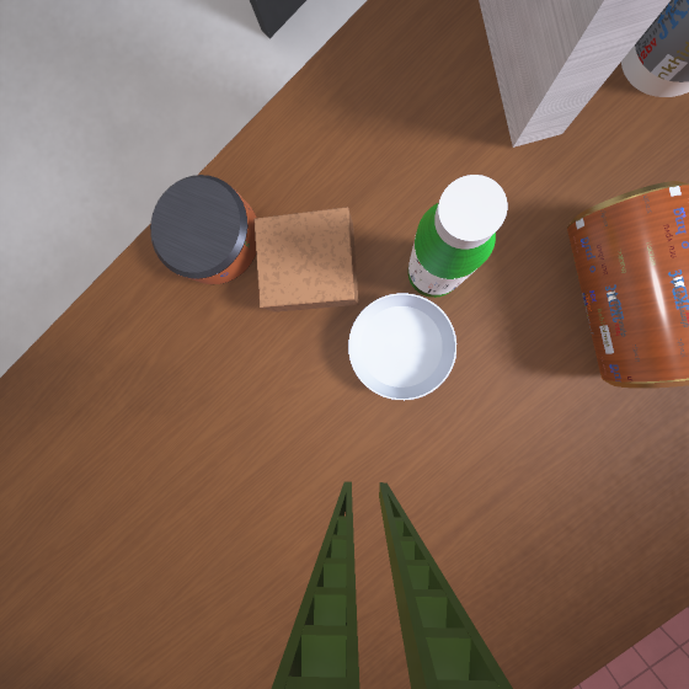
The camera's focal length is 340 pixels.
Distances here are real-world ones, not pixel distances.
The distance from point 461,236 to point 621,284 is 14 centimetres.
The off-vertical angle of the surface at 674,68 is 0 degrees.
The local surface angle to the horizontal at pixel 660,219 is 8 degrees.
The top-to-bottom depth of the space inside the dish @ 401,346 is 2 centimetres.
